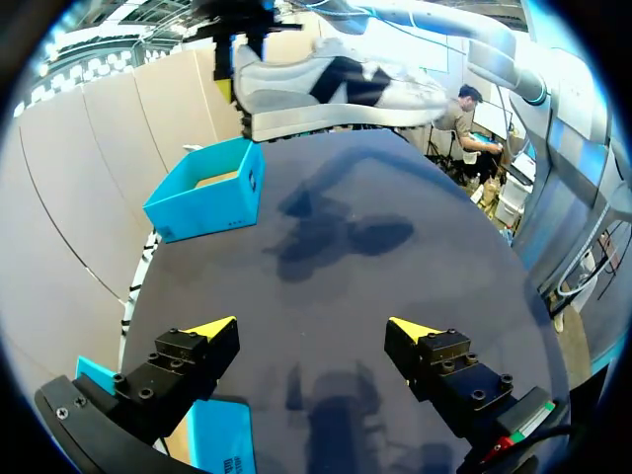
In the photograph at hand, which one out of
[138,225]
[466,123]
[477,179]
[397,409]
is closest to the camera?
[397,409]

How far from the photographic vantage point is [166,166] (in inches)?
77.72

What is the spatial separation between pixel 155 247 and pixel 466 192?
10.854ft

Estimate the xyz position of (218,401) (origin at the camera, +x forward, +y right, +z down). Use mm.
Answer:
(228, -147, 247)

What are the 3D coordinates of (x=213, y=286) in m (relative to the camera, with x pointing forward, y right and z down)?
(0.394, -0.209, 0.094)

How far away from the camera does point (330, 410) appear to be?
22.3 cm

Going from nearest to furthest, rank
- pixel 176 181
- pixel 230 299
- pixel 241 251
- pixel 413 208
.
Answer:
pixel 230 299 < pixel 241 251 < pixel 413 208 < pixel 176 181

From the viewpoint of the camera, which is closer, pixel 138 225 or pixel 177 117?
pixel 138 225

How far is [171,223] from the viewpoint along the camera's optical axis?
0.466 meters

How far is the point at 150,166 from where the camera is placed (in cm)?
170.2

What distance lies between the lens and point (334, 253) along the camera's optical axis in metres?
0.425

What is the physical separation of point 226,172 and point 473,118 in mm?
2148

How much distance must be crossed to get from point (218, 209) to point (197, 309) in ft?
0.784

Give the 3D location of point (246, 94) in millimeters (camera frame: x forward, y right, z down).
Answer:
(173, -72, -157)

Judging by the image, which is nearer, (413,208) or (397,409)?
(397,409)

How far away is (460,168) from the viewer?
179.0 cm

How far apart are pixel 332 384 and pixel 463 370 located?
0.854 feet

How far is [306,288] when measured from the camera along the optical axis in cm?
37.3

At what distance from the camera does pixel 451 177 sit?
1.948 m

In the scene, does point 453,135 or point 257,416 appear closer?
point 257,416

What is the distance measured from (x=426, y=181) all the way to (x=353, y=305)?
1.601 feet

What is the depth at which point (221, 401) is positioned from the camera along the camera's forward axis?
0.766 feet

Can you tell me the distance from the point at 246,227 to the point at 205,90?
257.5 cm
